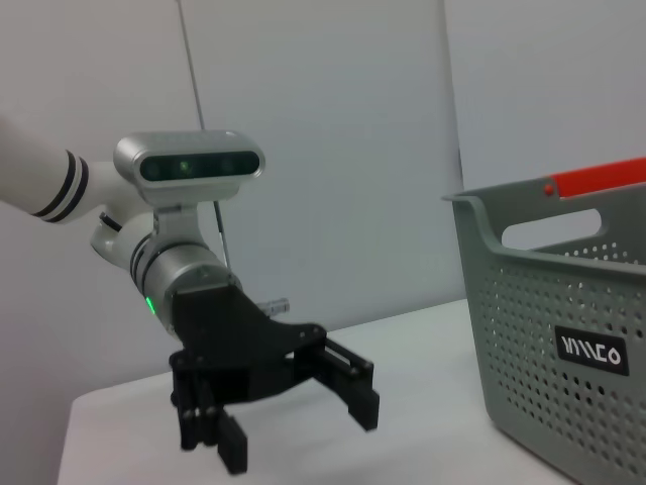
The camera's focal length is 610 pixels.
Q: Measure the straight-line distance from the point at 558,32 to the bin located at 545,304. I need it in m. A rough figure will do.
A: 0.46m.
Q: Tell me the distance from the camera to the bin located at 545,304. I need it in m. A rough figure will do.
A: 0.40m.
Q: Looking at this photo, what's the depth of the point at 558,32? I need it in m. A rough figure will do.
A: 0.73m.
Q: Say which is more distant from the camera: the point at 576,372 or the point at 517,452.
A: The point at 517,452.
